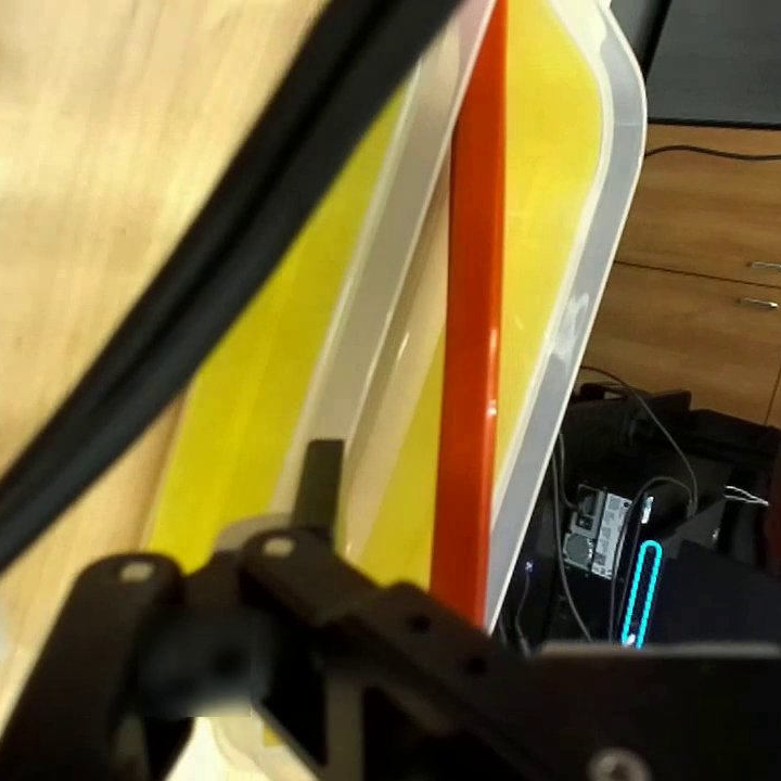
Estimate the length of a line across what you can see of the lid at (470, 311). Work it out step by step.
True size ≈ 1.3 cm
Opposite edges: (446, 310), (502, 313)
Size in pixels = sqrt((502 - 446)^2 + (313 - 310)^2) = 56 px
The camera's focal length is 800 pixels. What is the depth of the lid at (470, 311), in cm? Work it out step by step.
Depth = focal length * true size / size in pixels = 800 * 1.3 / 56 = 18.6 cm
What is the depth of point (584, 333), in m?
0.295
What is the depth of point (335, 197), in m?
0.203
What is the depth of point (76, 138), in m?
0.192
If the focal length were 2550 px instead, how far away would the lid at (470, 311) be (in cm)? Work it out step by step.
Depth = focal length * true size / size in pixels = 2550 * 1.3 / 56 = 59.2 cm
